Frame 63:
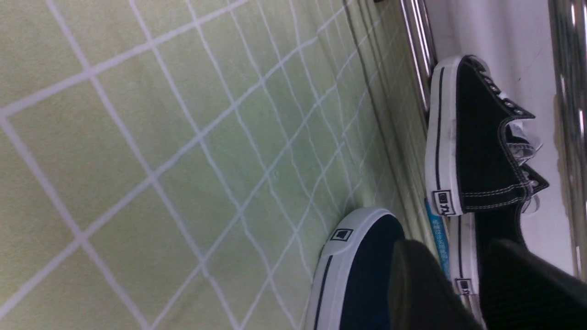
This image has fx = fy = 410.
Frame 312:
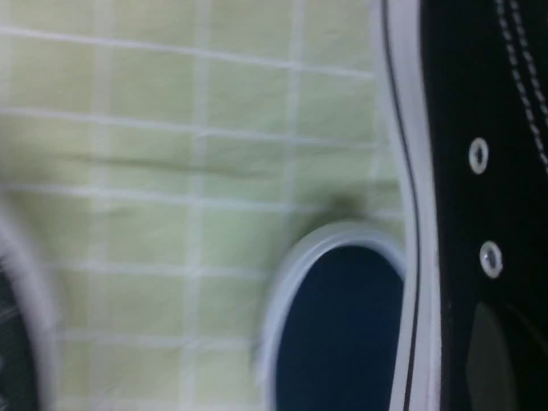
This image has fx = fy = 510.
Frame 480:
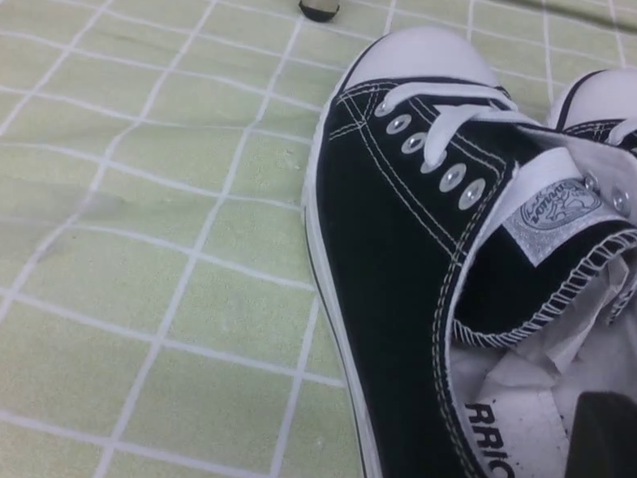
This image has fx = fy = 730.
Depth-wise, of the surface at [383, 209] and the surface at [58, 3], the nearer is the surface at [383, 209].
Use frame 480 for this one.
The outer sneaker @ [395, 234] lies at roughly 0.25m from the camera.
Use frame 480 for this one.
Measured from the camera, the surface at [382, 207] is 0.26m away.
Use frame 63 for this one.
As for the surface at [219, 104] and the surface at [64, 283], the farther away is the surface at [219, 104].
